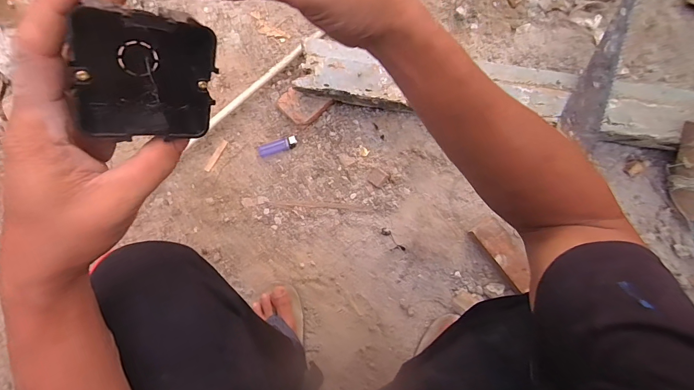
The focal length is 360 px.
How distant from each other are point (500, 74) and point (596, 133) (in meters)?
0.201

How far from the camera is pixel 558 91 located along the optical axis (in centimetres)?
66.2

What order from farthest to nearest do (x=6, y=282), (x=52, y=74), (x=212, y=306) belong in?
(x=212, y=306) → (x=6, y=282) → (x=52, y=74)

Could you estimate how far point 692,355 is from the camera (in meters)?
0.213

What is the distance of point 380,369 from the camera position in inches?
26.78

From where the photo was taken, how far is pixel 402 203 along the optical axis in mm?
704

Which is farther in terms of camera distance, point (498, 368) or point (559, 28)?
point (559, 28)

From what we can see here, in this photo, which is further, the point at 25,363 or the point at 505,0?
the point at 505,0

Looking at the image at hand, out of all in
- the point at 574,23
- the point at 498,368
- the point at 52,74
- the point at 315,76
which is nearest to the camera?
the point at 52,74

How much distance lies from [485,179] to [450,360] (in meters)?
0.186

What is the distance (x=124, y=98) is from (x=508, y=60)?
75.6cm

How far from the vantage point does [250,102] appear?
76.9cm

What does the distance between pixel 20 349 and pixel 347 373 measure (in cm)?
55.2

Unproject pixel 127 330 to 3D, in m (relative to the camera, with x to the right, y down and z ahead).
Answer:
(-0.177, 0.109, 0.293)

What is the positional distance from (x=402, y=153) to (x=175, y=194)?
475 mm

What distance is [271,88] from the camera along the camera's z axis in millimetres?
768

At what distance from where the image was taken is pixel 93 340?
247 mm

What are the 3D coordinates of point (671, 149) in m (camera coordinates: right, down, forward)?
(0.583, -0.083, 0.651)

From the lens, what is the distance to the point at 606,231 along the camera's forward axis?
0.288 m

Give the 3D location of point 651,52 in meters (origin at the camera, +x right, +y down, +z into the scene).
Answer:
(0.641, -0.300, 0.752)

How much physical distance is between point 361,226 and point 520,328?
42.7 centimetres

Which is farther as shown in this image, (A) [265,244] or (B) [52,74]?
(A) [265,244]

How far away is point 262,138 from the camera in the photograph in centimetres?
75.6
